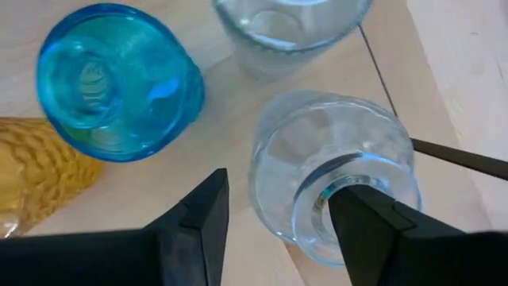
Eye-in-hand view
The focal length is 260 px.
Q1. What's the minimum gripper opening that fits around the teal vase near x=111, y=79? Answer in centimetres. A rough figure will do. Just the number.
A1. 6

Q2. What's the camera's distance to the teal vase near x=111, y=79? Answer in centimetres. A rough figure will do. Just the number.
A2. 10

